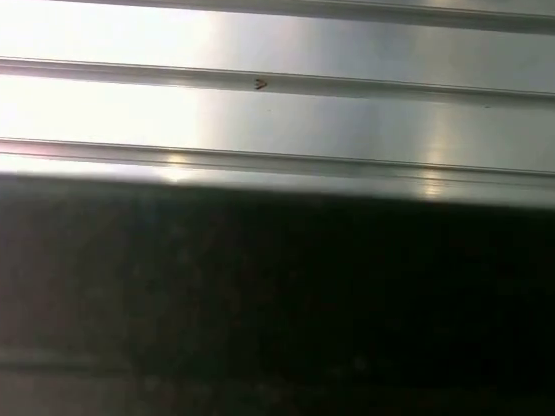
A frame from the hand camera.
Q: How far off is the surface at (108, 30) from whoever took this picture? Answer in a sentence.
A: Its depth is about 199mm.
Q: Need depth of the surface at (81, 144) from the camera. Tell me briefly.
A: Approximately 196mm.
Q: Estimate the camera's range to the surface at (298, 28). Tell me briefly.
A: 200mm from the camera.
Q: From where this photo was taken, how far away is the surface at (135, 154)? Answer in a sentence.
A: Its depth is about 196mm.
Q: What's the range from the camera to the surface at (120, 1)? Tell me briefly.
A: 201mm.
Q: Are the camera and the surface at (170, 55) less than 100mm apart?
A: No
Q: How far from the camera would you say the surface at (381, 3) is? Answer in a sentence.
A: It's 199mm away.
